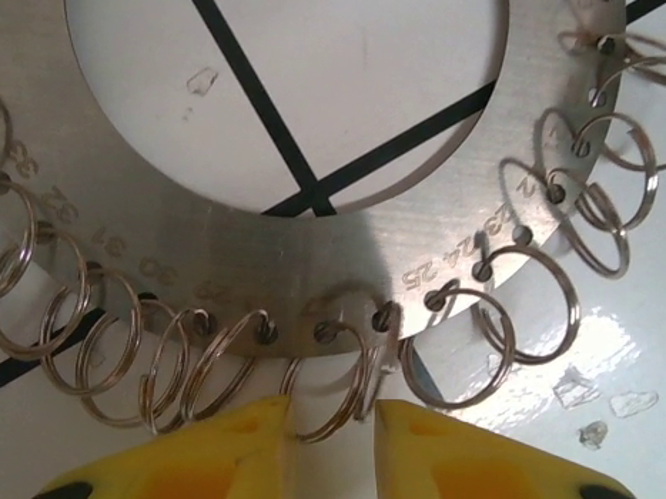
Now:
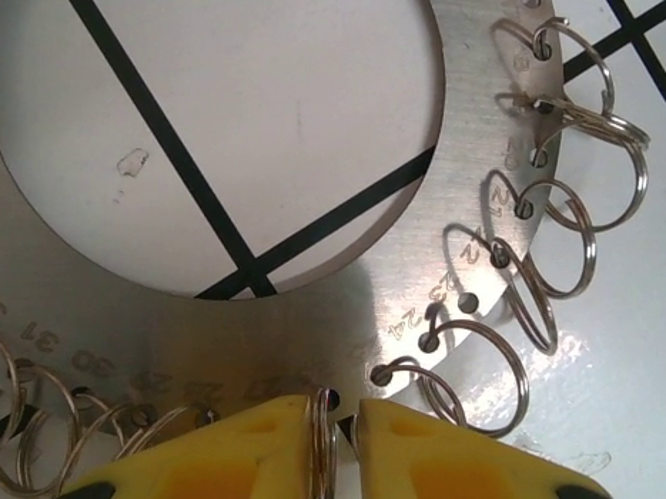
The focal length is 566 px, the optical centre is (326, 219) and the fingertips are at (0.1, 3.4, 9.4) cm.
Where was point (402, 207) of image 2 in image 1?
[462, 138]
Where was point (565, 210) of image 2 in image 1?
[623, 149]
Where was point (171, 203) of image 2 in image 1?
[238, 123]
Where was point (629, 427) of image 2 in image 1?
out of view
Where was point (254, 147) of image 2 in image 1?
[320, 73]
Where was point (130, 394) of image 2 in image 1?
[193, 302]
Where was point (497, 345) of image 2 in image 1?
[553, 274]
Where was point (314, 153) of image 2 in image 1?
[378, 81]
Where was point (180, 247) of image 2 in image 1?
[246, 165]
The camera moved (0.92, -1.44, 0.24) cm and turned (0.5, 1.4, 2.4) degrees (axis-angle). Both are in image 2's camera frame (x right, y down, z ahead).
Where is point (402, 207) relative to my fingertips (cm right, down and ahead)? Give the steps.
Match in image 1: (462, 138)
Lens distortion: small
Corrected for the turn = (462, 138) rotated by (-0.5, -1.4, -2.4) degrees = (444, 138)
Disparity in y = 138 − 207 = -69 px
Pixels from centre = 138 − 219 = -81 px
Depth = (focal length × move down − pixels from centre × move ahead) ÷ disparity = (566 × (-1.44) − (-81) × 0.24) ÷ (-69) = (-815.04 − (-19.44)) ÷ (-69) = -795.6 ÷ (-69) = 11.5 cm
Right of the camera = (x − centre x) × depth ÷ focal length = (402 − 326) × 11.5 ÷ 566 = 1.5 cm
Down from the camera = (y − centre y) × depth ÷ focal length = (207 − 219) × 11.5 ÷ 566 = -0.2 cm
From the fingertips = (right, down, depth) − fingertips = (1.5, -0.2, 11.5) − (0.1, 3.4, 9.4) = (1.4, -3.6, 2.1) cm
Would closing now pinch that exact spot? no
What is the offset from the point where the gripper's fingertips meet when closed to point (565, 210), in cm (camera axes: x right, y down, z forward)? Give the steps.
Match in image 1: (623, 149)
Lens distortion: small
Corrected for the turn = (623, 149) rotated by (-0.5, -1.4, -2.4) degrees = (602, 143)
Disparity in y = 143 − 210 = -67 px
Pixels from centre = 143 − 219 = -76 px
Depth = (focal length × move down − pixels from centre × move ahead) ÷ disparity = (566 × (-1.44) − (-76) × 0.24) ÷ (-67) = (-815.04 − (-18.24)) ÷ (-67) = -796.8 ÷ (-67) = 11.9 cm
Right of the camera = (x − centre x) × depth ÷ focal length = (565 − 326) × 11.9 ÷ 566 = 5.0 cm
Down from the camera = (y − centre y) × depth ÷ focal length = (210 − 219) × 11.9 ÷ 566 = -0.2 cm
From the fingertips = (right, down, depth) − fingertips = (5.0, -0.2, 11.9) − (0.1, 3.4, 9.4) = (4.9, -3.6, 2.5) cm
Would closing now pinch that exact spot? no
